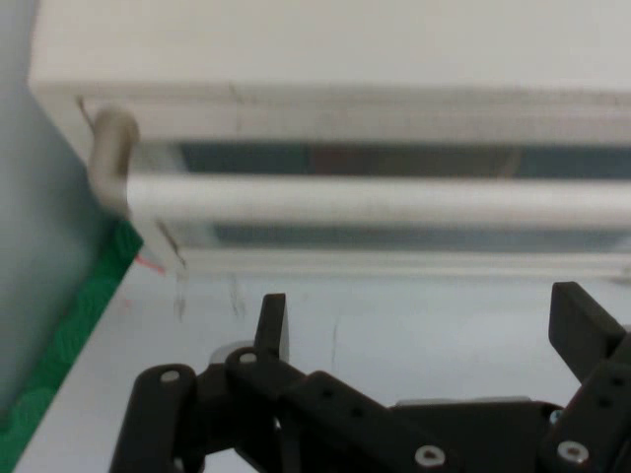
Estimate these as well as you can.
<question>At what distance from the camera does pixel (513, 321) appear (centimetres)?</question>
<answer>57.8 centimetres</answer>
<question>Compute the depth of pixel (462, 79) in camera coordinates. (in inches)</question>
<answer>11.4 inches</answer>
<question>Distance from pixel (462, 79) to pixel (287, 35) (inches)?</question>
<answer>3.4 inches</answer>
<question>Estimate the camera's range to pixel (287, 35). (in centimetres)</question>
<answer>29.2 centimetres</answer>
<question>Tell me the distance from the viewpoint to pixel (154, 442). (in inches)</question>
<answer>4.2 inches</answer>
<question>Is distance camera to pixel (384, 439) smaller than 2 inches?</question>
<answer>Nope</answer>
